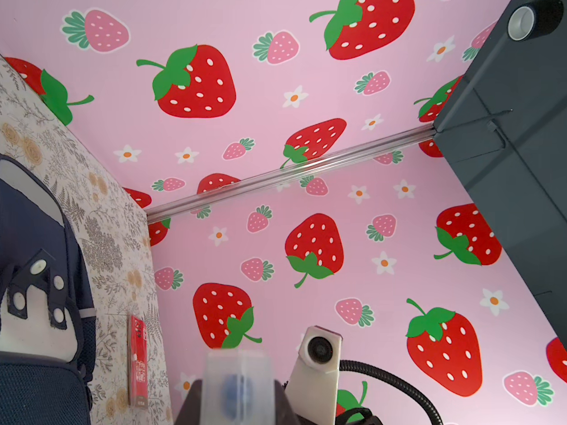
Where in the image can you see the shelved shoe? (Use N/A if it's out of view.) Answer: N/A
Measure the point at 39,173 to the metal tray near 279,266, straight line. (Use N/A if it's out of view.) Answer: N/A
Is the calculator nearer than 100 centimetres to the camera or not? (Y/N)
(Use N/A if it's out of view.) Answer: N/A
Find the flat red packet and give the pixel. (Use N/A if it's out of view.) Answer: 137,369
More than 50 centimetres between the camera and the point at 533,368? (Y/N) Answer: Y
